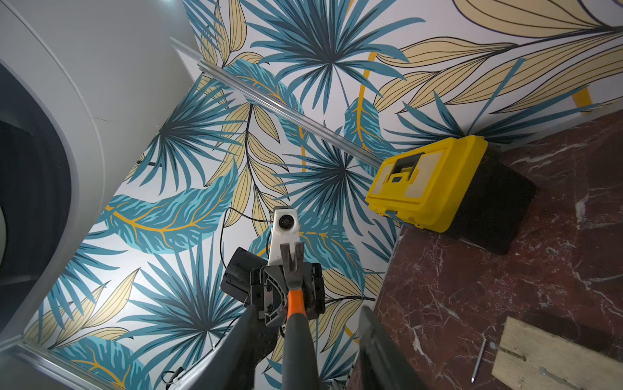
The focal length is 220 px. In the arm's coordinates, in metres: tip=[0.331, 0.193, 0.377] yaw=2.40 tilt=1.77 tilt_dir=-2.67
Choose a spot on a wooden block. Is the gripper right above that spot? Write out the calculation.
Wooden block: pixel (511, 370)
Spot straight below the gripper: below the picture
Error right in the picture ≈ -0.019 m
Error up in the picture ≈ 0.186 m
Picture right, in the arm's axes = (cos(yaw), sin(yaw)) = (cos(2.40), sin(2.40)) = (-0.737, 0.675)
Picture up, in the arm's axes = (-sin(yaw), cos(yaw)) = (-0.675, -0.737)
Move = error right * picture right + error up * picture up = -0.019 * (-0.737, 0.675) + 0.186 * (-0.675, -0.737) = (-0.112, -0.150) m
Target = tip + move = (0.331, 0.193) + (-0.112, -0.150) = (0.219, 0.043) m
Length of the move = sqrt((-0.112)^2 + (-0.150)^2) = 0.187 m
Lined up (within 0.02 m)? 0.187 >= 0.02, so no
